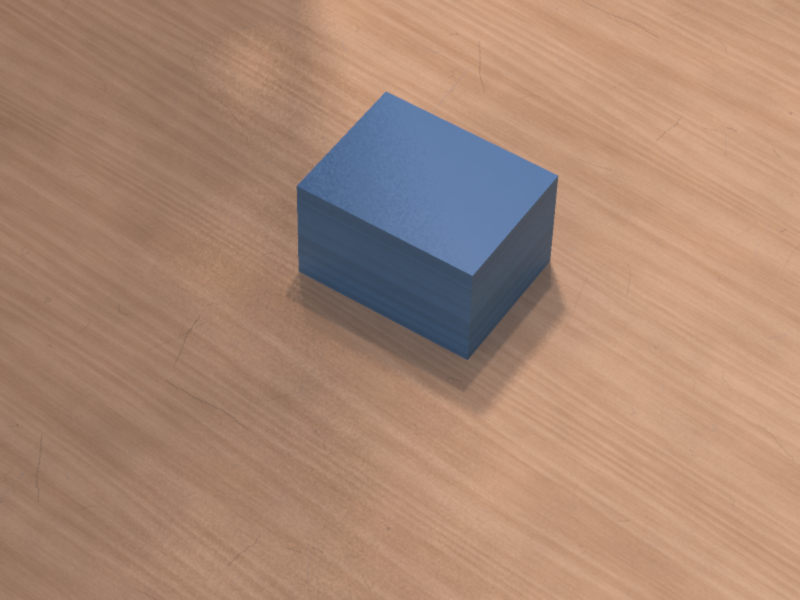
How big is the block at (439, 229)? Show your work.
True span ≈ 7.0 cm
Edges: (317, 165), (534, 279)
Span in pixels = √((534 − 317)² + (279 − 165)²) = 245 px
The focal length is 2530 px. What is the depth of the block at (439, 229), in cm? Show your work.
Depth = focal length × true span ÷ span in pixels = 2530 × 7.0 ÷ 245 = 72.3 cm
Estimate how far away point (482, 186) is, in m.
0.686
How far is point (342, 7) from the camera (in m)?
0.781
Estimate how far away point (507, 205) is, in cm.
68.2
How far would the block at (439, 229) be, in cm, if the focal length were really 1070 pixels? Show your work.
Depth = focal length × true span ÷ span in pixels = 1070 × 7.0 ÷ 245 = 30.6 cm
